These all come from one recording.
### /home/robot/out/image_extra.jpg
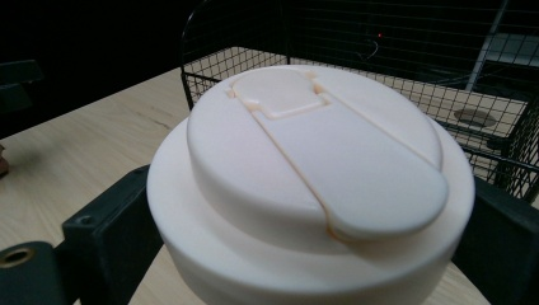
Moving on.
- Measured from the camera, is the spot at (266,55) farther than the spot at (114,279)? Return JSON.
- {"value": true}
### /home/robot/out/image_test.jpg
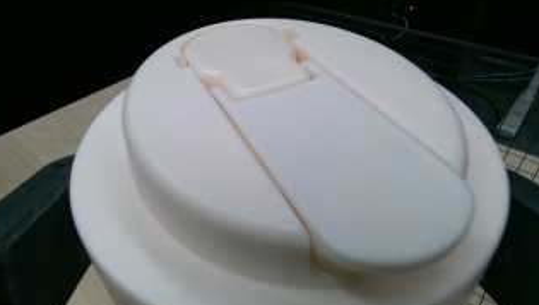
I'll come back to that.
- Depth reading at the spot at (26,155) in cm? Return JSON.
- {"value_cm": 45.7}
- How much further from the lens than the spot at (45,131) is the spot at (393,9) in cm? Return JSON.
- {"value_cm": 124.4}
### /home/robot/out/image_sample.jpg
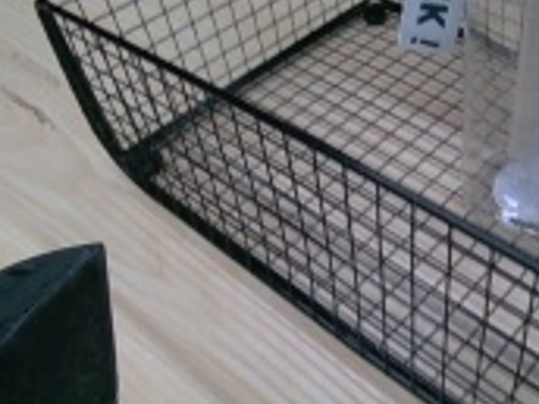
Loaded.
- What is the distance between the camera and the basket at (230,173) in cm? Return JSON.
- {"value_cm": 35.4}
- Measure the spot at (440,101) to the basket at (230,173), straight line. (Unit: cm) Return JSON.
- {"value_cm": 12.2}
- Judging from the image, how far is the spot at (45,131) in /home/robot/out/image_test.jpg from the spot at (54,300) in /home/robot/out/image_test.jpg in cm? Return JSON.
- {"value_cm": 51.4}
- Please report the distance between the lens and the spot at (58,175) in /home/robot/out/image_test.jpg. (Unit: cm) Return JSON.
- {"value_cm": 7.3}
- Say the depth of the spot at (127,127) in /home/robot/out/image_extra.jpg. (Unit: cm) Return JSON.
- {"value_cm": 42.0}
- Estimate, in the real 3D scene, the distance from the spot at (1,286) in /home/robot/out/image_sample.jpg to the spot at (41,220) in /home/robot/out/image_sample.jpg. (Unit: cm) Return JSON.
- {"value_cm": 28.8}
